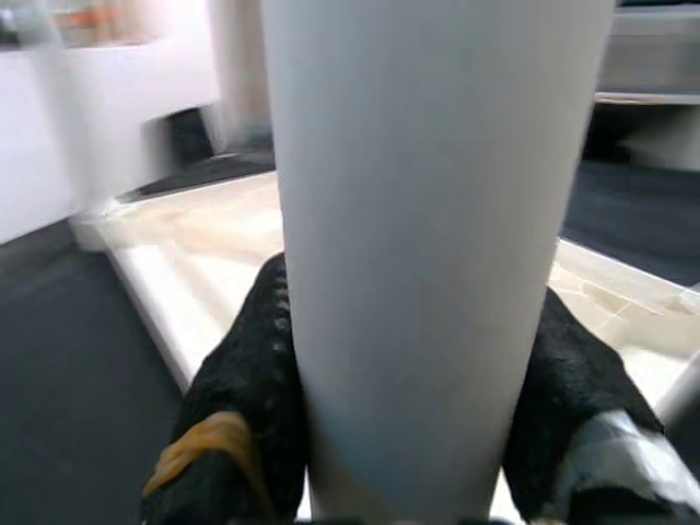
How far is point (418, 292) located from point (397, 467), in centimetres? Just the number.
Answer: 2.6
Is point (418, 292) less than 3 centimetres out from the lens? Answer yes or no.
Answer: No
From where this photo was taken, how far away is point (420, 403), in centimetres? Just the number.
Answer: 5.5
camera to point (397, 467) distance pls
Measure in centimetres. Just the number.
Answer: 5.9
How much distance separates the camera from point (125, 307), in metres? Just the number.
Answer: 0.347
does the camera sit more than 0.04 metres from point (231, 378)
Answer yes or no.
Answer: Yes
